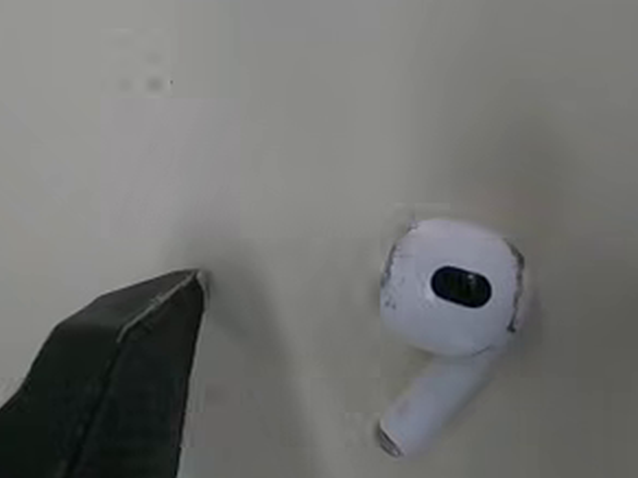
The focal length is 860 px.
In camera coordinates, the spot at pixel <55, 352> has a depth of 7.7 centimetres.
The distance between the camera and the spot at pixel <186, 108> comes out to 10.3 centimetres.
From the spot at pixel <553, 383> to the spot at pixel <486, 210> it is 2.3 centimetres.
